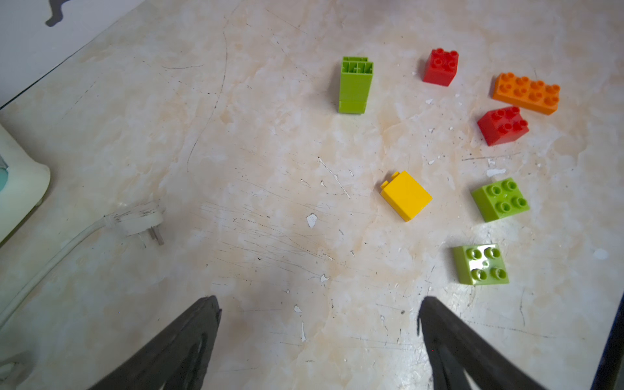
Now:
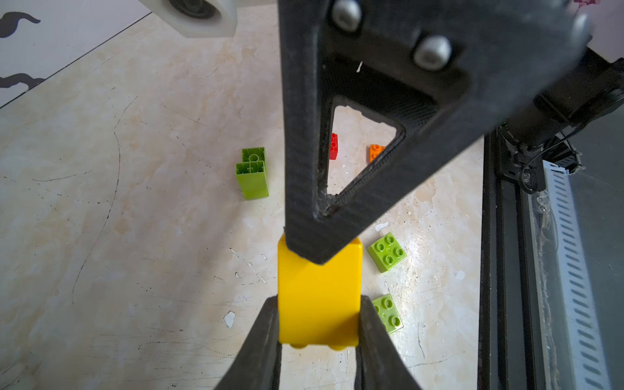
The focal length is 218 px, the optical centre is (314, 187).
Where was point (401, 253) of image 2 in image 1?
[523, 203]
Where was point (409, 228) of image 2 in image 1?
[534, 182]
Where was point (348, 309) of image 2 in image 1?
moved
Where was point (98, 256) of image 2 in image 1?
[206, 138]
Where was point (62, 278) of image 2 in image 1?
[181, 150]
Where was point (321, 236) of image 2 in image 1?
moved
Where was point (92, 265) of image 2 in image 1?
[202, 145]
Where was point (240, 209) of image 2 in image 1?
[332, 122]
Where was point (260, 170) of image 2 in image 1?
[368, 71]
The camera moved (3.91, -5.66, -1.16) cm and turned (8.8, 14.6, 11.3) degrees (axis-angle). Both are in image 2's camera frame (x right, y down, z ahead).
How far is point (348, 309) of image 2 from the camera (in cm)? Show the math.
In image 1: it moved, so can't triangulate
Estimated depth ≈ 8.1 cm
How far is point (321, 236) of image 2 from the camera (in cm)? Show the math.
In image 1: it moved, so can't triangulate
Estimated depth ≈ 6.7 cm
